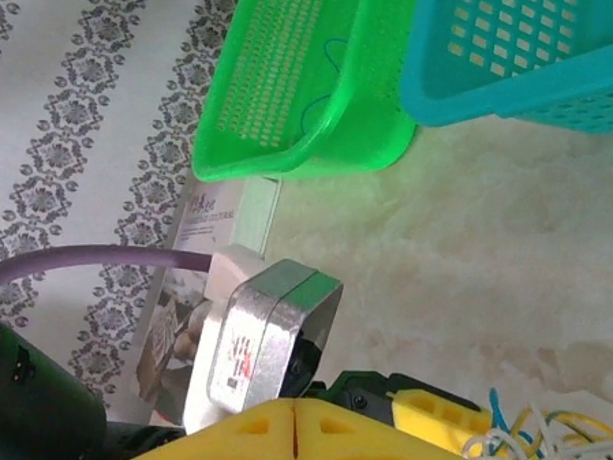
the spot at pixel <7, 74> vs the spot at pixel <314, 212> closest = the spot at pixel <314, 212>
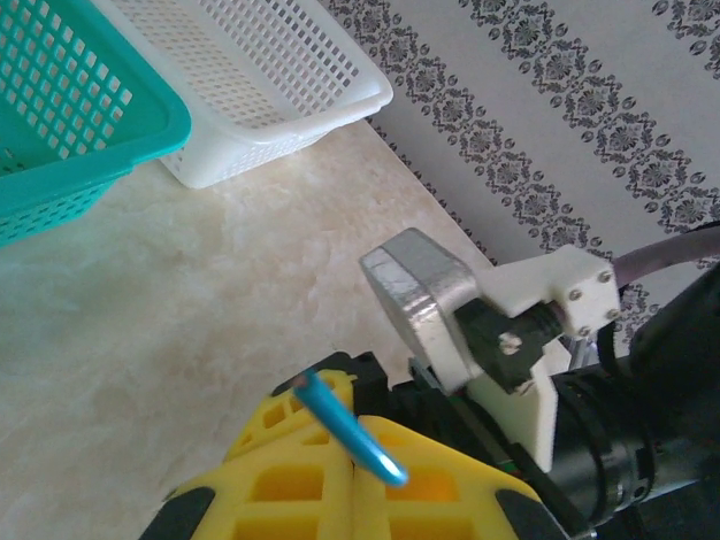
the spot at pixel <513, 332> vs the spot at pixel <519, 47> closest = the spot at pixel <513, 332>
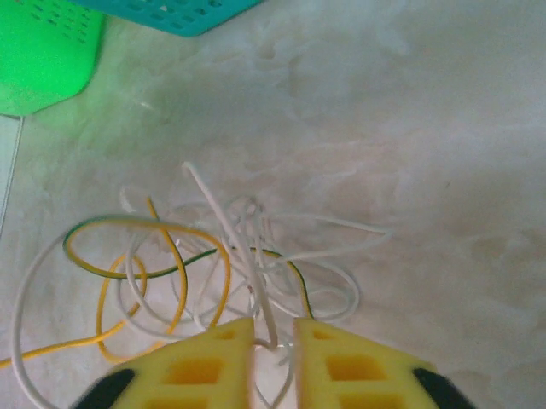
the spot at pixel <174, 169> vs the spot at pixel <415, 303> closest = the spot at pixel <415, 303>
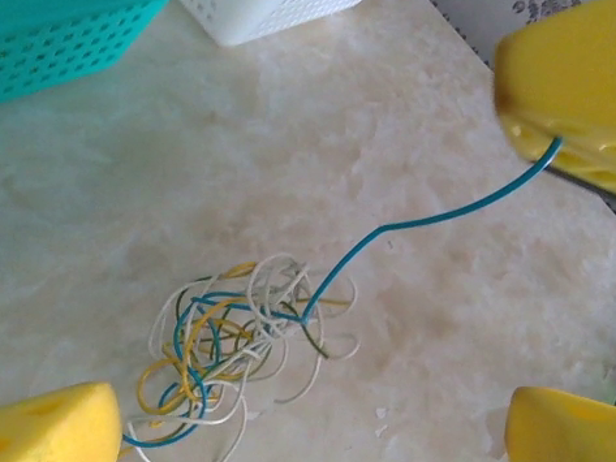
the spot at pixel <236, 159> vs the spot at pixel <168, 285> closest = the spot at pixel <168, 285>
